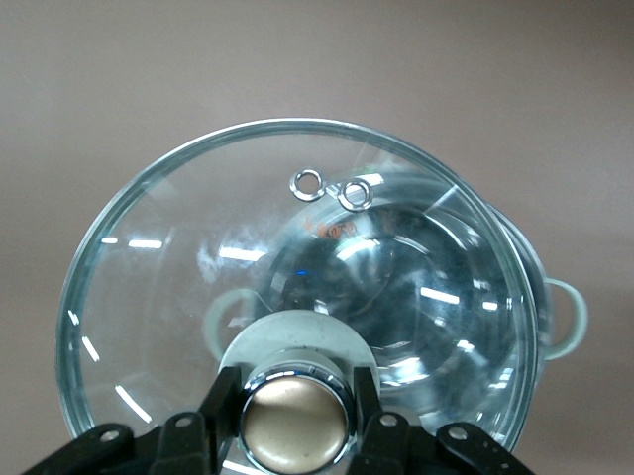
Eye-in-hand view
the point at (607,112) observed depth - 15.8 in
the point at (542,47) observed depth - 15.5 in
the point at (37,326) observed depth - 17.4 in
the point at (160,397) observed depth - 8.2 in
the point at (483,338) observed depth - 8.1 in
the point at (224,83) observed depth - 15.9 in
